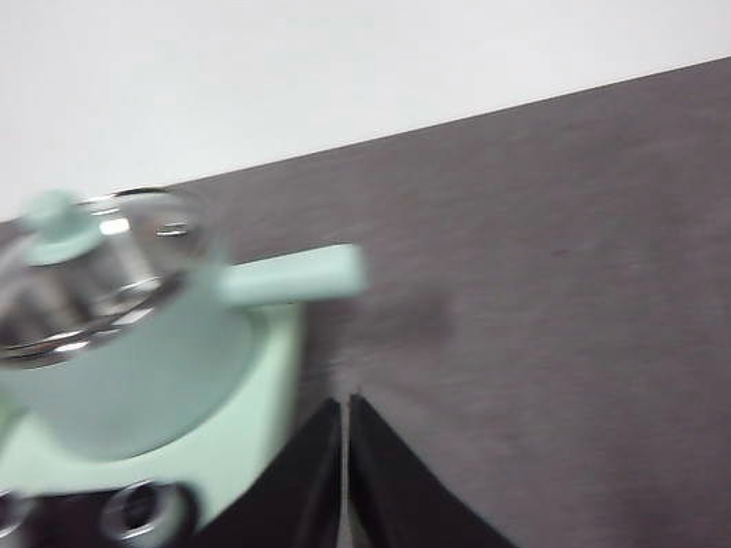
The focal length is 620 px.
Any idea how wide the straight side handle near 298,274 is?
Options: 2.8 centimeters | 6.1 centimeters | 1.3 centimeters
2.8 centimeters
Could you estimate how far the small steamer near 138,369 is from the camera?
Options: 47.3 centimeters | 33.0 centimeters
33.0 centimeters
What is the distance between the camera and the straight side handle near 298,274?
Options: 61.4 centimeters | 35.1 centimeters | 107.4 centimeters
35.1 centimeters
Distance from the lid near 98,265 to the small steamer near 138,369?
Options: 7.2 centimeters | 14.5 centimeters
7.2 centimeters
